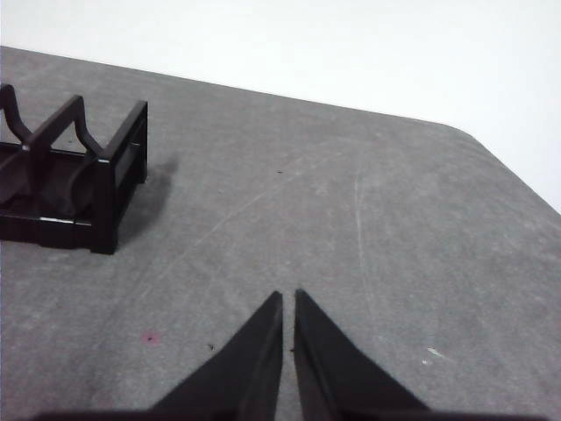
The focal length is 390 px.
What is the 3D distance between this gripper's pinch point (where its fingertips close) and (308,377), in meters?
0.032

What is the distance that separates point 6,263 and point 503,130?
0.784 m

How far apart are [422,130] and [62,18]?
2.012 feet

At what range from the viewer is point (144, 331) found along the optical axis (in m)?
0.245

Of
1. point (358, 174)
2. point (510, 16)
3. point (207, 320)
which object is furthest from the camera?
point (510, 16)

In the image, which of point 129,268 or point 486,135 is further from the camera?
point 486,135

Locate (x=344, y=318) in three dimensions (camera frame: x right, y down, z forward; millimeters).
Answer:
(41, 79, 286)

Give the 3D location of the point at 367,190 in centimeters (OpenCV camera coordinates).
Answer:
(9.4, -2.2, 46.3)

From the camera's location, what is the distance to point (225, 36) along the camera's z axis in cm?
63.8

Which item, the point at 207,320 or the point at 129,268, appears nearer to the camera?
the point at 207,320

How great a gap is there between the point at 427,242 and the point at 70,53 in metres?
0.616

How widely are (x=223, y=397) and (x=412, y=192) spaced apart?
44.7 cm

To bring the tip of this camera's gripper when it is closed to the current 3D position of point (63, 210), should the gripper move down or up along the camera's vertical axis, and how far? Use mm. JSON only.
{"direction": "up", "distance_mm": 28}

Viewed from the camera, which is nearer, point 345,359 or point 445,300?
point 345,359

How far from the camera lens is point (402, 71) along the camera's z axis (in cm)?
68.2

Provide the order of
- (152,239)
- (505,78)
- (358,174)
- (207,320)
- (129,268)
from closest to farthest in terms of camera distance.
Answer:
(207,320) → (129,268) → (152,239) → (358,174) → (505,78)

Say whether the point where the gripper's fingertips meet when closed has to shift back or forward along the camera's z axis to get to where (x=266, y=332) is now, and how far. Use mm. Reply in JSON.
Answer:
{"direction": "back", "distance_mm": 30}

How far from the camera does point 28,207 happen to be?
0.957ft

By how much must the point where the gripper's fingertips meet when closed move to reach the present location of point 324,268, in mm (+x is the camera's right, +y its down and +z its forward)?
(30, 20, 206)

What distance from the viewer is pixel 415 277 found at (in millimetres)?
344

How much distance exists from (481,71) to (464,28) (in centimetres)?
8.3

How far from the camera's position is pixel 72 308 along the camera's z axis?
248 millimetres

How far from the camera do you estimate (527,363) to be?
285 millimetres

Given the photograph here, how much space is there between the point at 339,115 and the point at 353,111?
4.9 cm

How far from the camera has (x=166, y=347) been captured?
0.781ft

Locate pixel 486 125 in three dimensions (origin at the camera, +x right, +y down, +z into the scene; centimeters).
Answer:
(37.1, -15.5, 73.9)

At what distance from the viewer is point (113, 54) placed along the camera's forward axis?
25.35 inches
